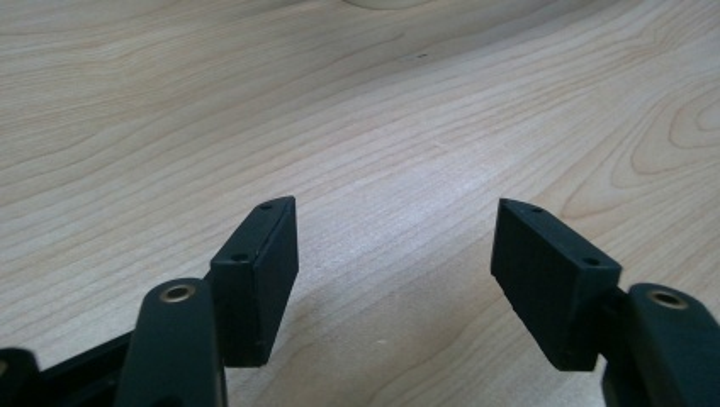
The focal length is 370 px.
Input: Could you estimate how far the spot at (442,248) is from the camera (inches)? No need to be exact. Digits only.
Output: 5
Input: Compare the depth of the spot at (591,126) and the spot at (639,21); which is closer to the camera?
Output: spot at (591,126)
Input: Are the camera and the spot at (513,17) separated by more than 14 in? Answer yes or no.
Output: no
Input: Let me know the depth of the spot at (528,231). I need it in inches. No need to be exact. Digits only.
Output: 3
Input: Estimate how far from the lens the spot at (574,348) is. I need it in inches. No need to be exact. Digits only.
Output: 3
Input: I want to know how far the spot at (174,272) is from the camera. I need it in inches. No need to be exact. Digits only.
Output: 5
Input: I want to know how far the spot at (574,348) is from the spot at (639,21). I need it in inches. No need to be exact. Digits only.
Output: 10
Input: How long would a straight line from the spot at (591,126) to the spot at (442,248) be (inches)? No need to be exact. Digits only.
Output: 4
